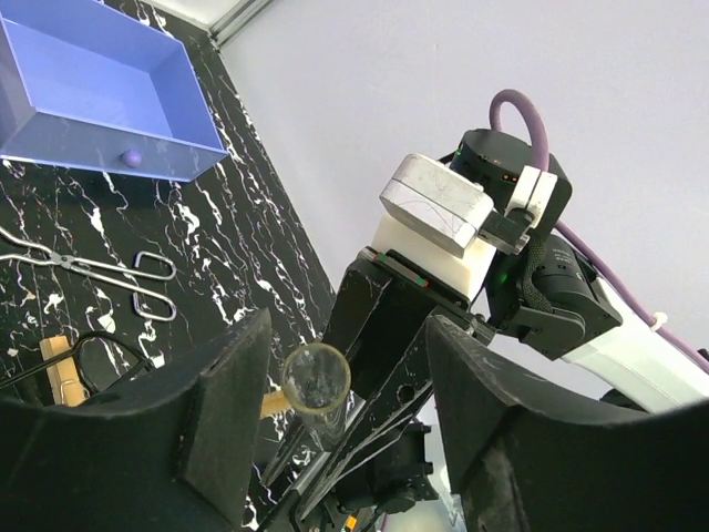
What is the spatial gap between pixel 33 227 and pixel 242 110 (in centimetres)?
46.7

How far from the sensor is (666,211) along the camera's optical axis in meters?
0.63

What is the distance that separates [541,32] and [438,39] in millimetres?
155

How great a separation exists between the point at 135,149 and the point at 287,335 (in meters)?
0.31

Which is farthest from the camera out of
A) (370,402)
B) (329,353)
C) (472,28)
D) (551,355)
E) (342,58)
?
(342,58)

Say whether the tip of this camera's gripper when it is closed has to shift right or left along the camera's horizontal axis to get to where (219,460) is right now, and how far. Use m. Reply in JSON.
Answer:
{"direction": "left", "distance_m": 0.022}

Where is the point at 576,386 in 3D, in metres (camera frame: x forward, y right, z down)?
(0.717, 0.369, 0.194)

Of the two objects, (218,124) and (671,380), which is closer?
(671,380)

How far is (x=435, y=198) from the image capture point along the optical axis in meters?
0.17

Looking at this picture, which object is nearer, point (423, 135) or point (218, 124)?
point (218, 124)

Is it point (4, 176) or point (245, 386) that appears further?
point (4, 176)

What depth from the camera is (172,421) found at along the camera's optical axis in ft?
0.18

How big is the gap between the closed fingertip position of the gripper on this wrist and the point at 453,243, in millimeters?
59

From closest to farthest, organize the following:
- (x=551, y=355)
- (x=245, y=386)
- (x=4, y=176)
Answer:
(x=245, y=386) → (x=551, y=355) → (x=4, y=176)

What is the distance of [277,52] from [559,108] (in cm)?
50.6

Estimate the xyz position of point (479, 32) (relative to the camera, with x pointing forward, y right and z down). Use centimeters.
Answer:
(67.2, 19.3, -37.2)

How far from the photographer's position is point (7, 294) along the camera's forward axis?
33.9 centimetres

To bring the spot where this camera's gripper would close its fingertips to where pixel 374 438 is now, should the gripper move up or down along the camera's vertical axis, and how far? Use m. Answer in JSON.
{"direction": "down", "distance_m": 0.069}

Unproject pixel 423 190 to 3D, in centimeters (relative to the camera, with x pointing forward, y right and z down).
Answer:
(17.6, 2.8, -3.3)

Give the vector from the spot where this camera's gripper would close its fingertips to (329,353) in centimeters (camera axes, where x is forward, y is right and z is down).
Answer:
(-2.5, -0.6, 0.4)

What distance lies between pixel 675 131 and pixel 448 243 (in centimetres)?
62.0

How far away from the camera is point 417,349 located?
0.685 ft

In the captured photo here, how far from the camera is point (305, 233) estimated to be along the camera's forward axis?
77.9 centimetres

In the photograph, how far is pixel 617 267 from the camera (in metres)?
0.67

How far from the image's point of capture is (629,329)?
310 mm

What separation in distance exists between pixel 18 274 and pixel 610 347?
470 mm

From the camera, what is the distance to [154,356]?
426 millimetres
